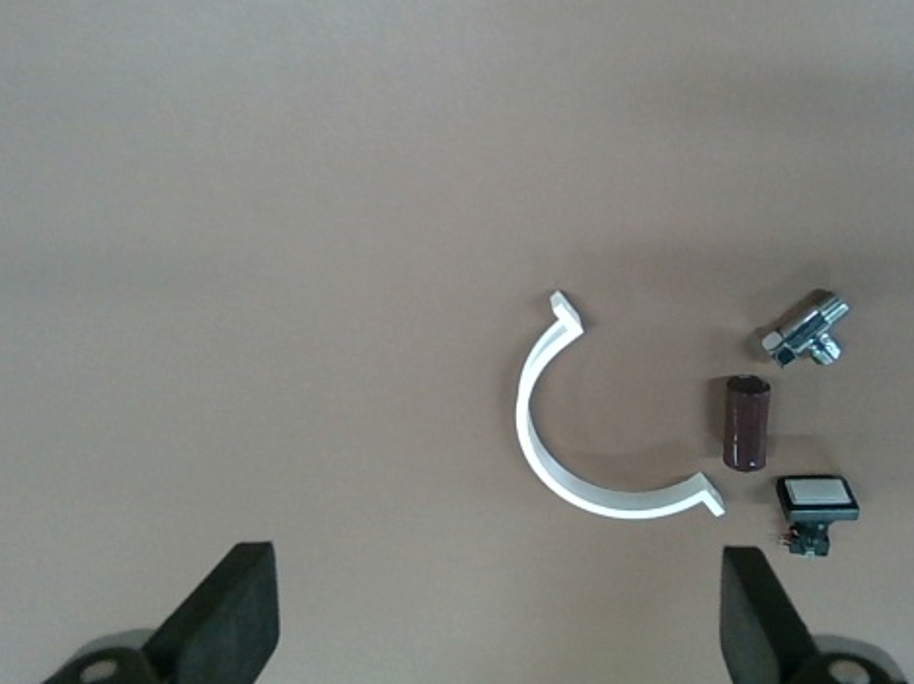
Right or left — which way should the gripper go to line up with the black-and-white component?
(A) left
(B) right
B

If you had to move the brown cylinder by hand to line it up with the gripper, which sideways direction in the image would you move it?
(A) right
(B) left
B

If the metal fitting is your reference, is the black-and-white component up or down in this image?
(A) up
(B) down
B

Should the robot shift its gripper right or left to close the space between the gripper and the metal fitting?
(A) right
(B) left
A

